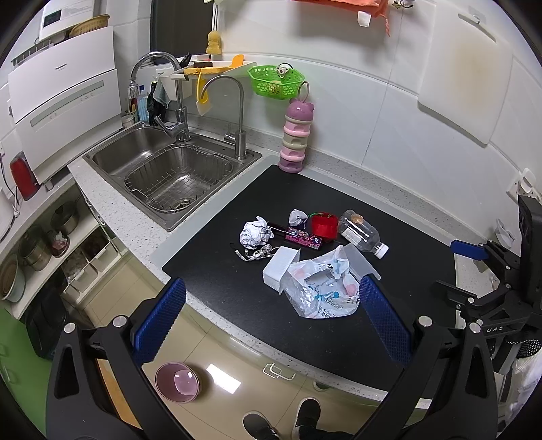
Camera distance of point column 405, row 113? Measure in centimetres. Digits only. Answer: 40.8
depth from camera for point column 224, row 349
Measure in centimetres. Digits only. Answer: 93.7
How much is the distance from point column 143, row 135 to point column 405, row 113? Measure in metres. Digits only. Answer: 1.107
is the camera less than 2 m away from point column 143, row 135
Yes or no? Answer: yes
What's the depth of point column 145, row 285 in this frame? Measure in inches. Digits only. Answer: 44.5
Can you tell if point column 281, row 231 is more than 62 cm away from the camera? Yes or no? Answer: no
